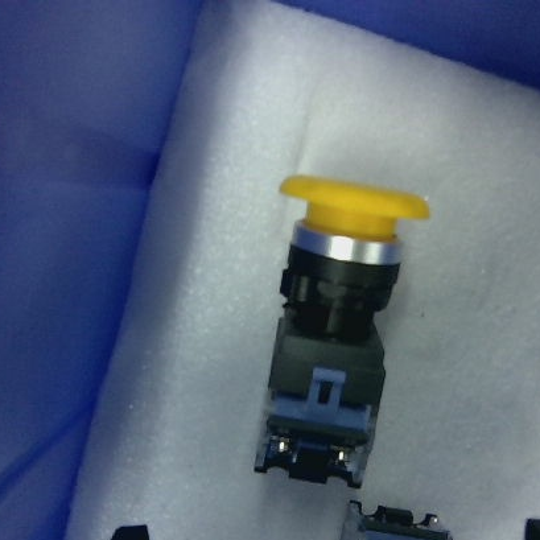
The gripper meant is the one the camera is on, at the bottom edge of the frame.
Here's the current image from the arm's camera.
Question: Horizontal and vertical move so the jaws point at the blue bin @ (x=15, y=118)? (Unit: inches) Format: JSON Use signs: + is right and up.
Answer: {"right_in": -2.2, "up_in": 3.8}

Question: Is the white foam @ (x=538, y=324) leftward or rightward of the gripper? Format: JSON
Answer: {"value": "right"}

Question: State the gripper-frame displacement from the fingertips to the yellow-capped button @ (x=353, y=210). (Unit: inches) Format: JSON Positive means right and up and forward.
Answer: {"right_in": 0.2, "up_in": 3.3, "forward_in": -0.1}

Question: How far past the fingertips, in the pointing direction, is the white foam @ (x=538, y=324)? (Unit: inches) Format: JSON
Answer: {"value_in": 1.4}

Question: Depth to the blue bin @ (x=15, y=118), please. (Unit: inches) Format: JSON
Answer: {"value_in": 3.9}

